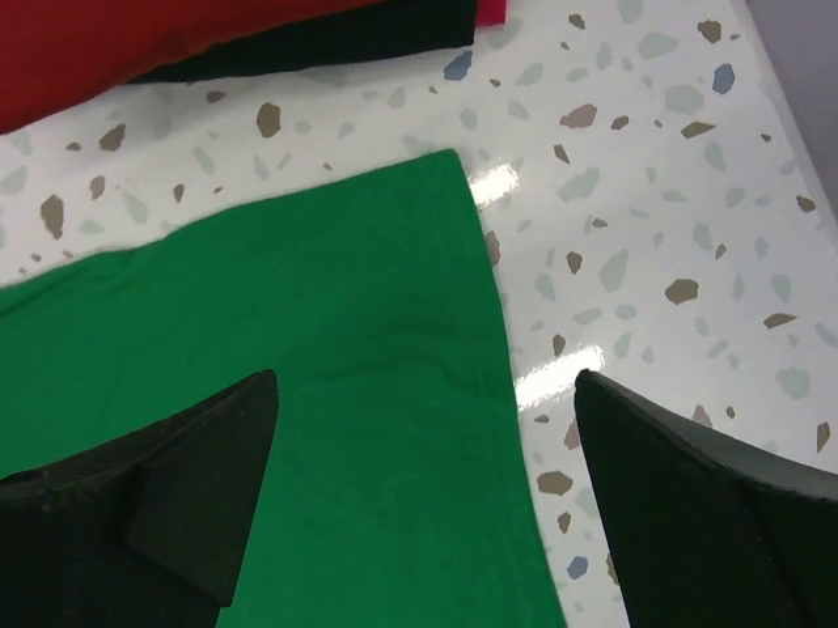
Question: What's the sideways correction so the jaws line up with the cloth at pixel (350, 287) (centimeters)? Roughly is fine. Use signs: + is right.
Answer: -4

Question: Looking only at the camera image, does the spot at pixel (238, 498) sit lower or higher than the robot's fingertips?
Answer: lower

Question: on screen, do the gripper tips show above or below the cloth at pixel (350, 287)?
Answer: below

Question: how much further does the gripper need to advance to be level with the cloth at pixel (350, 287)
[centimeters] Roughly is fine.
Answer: 13

